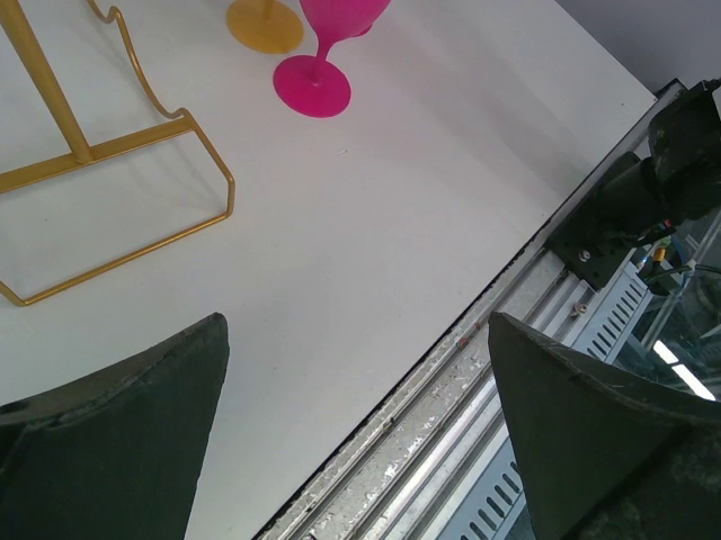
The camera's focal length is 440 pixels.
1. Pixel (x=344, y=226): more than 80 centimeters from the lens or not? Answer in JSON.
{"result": false}
